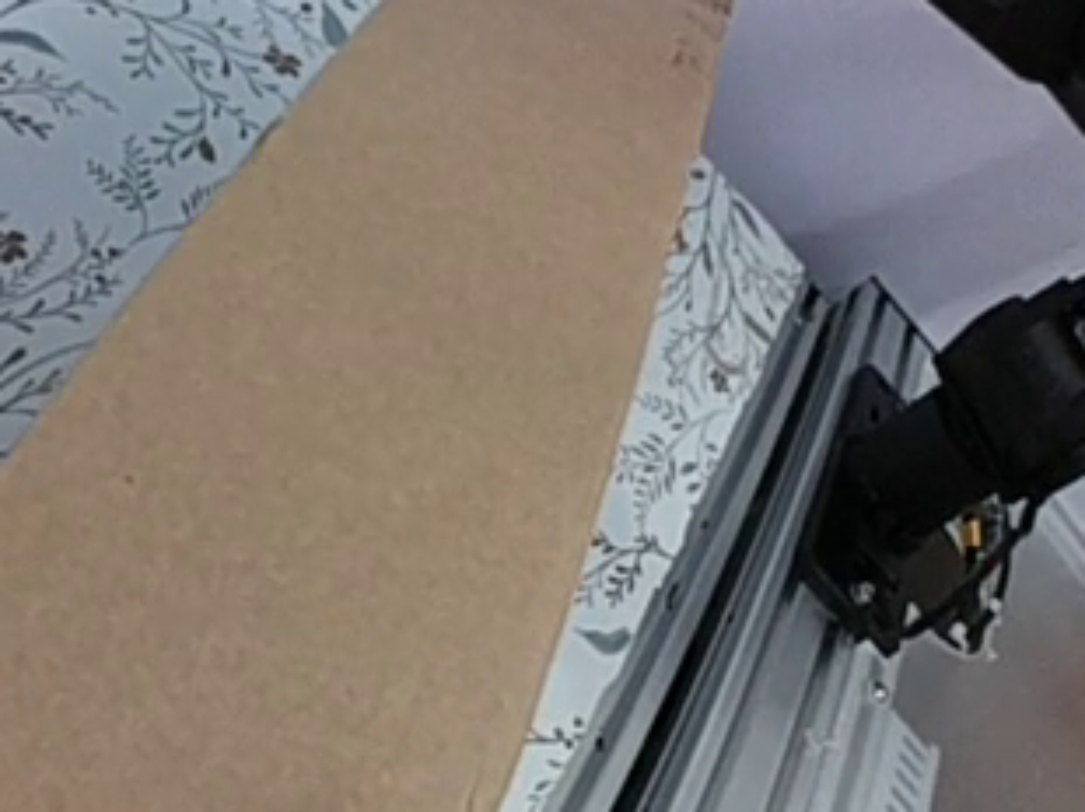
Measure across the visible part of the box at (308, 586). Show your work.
Actual span ≈ 5.8 cm
Endpoints: (61, 400), (519, 745)
Span in pixels = √((519 - 61)² + (745 - 400)²) = 573 px
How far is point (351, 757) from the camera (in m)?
0.105
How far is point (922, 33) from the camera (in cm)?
67.7
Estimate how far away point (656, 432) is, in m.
0.500
